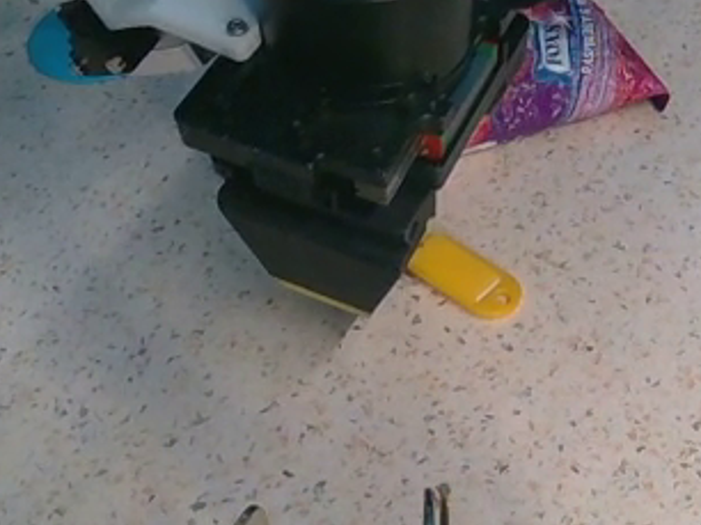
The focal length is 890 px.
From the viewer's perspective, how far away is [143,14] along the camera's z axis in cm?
25.1

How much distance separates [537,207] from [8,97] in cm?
25.0

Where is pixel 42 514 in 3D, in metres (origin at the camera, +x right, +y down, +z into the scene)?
(-0.098, 0.080, 0.286)

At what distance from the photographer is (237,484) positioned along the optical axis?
0.282m

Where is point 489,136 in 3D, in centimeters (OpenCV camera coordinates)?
(5.5, -5.0, 35.6)

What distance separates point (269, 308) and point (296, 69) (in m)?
0.114

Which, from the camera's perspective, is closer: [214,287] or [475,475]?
[475,475]

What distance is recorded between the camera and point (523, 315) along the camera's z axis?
310 mm

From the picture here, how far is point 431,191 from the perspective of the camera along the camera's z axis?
0.246 metres

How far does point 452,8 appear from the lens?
0.218 meters

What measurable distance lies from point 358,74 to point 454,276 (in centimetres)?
11.2

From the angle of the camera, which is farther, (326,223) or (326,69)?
(326,223)

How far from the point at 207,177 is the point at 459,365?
140 mm

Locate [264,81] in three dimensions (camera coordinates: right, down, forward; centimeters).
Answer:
(-2.2, -4.7, 24.0)

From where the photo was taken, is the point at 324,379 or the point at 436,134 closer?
the point at 436,134

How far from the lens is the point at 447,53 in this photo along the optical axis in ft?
0.753

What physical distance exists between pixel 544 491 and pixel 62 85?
293 mm

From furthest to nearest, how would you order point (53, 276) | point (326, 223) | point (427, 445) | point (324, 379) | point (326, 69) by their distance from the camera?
point (53, 276) > point (324, 379) > point (427, 445) > point (326, 223) > point (326, 69)

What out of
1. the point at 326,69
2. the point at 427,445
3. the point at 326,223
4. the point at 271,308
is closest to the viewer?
the point at 326,69

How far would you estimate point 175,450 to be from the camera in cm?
29.4

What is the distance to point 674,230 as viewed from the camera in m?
0.325

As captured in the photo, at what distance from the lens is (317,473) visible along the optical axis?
0.281m
